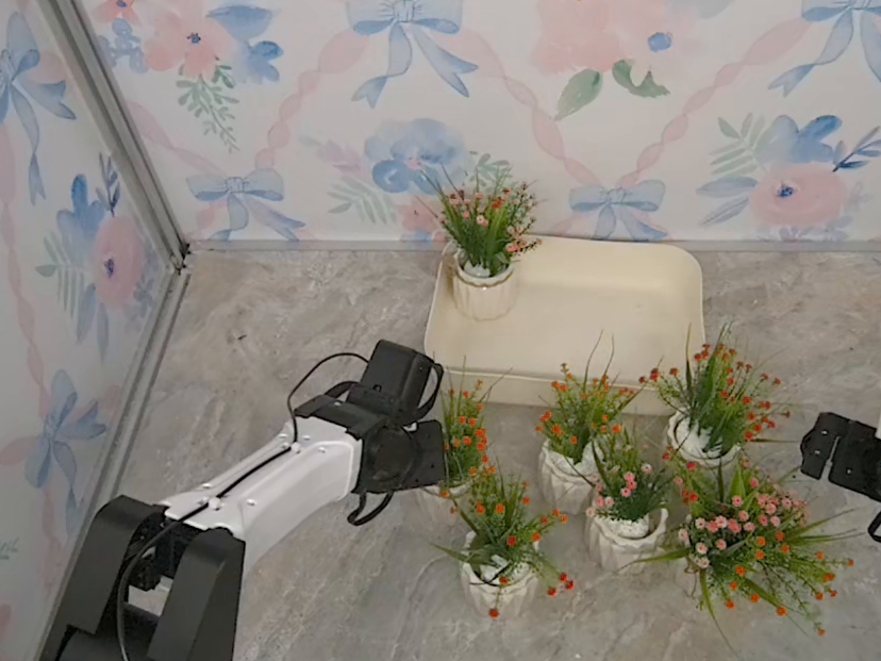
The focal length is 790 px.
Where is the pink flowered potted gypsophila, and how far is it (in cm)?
(485, 217), 104.2 cm
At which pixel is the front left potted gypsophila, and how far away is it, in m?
(500, 573), 0.783 m
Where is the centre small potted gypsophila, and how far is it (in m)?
(628, 510), 0.857 m
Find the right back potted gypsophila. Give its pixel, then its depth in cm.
(713, 397), 92.7 cm
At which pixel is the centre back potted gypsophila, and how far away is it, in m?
(581, 408), 0.911 m
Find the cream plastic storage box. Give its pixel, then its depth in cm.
(617, 307), 114.9 cm
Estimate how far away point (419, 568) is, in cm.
91.5
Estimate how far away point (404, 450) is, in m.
0.776
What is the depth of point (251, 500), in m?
0.524
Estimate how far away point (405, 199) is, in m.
1.200
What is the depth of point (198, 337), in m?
1.126
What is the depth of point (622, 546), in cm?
85.4
